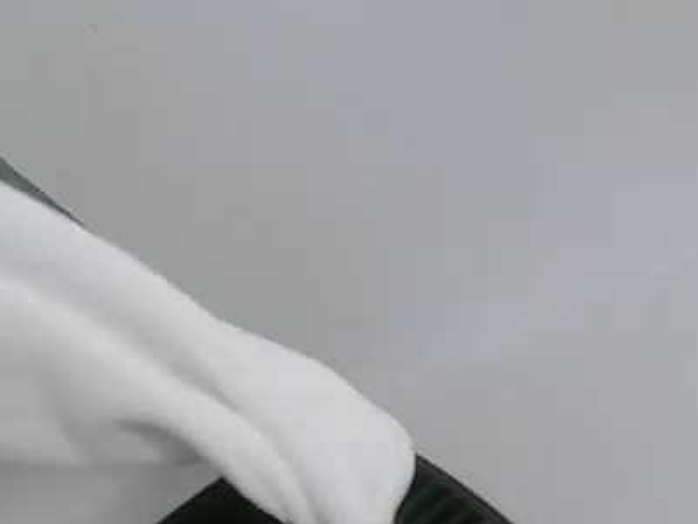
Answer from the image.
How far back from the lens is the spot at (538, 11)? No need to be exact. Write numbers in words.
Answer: Five hundred thirty-two millimetres
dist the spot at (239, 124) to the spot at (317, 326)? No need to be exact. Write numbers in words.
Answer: Two hundred twenty-six millimetres
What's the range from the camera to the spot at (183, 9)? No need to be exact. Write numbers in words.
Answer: Five hundred thirty-four millimetres
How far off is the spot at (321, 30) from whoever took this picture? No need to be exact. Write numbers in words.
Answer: Five hundred forty-two millimetres
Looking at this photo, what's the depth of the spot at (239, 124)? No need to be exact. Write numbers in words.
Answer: Five hundred ninety-one millimetres
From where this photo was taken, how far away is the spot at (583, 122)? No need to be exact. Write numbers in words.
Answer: Five hundred ninety-one millimetres
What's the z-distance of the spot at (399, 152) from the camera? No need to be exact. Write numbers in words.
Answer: Six hundred eight millimetres
